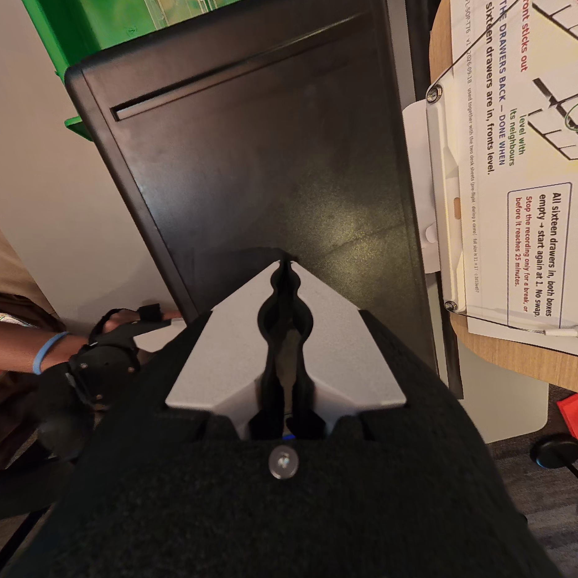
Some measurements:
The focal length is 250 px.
**Is pixel [75, 326] less than 0.26 m out from the lens? Return a boolean.**
False

**Measure the straight-line distance from pixel [185, 338] to pixel [75, 326]. I need it in metres.**
0.432 m.

**Is pixel [320, 149] further back in the scene than pixel [197, 354]? Return a boolean.**
True

**Which of pixel [356, 491] and pixel [185, 338] is at the greater distance from the camera?**
Pixel [185, 338].

**Distance, pixel [356, 491] to pixel [388, 331]? I need it in metres.**
0.052 m.

**Find the difference in distance from the camera, pixel [65, 13] versus pixel [388, 331]. I need it in metres.**
0.176 m.

